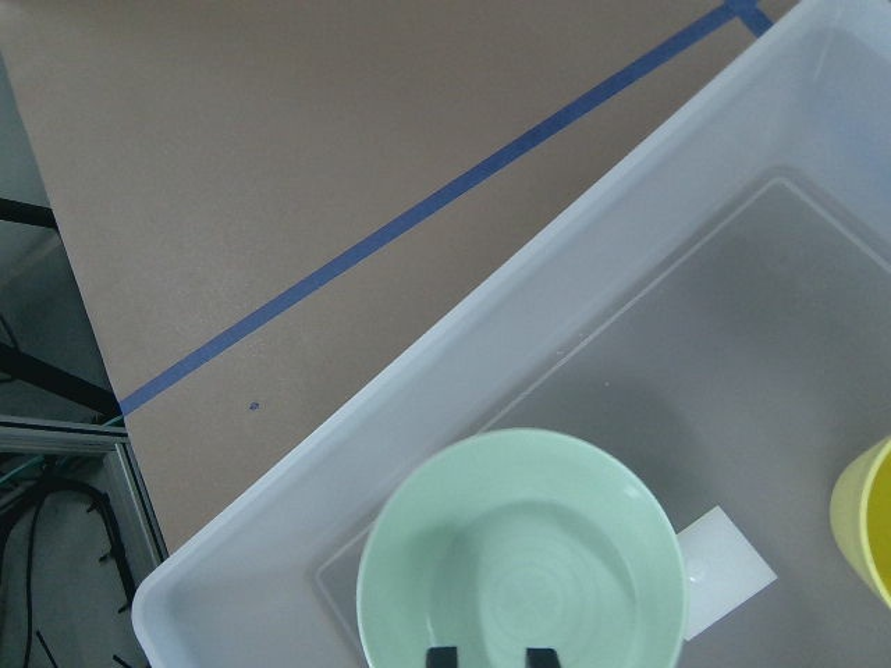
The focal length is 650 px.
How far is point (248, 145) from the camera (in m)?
0.377
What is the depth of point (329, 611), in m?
0.309
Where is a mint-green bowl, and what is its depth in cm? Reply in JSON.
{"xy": [522, 558], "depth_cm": 26.7}
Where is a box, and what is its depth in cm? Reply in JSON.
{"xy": [460, 362], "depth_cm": 25.2}
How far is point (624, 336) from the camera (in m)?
0.293
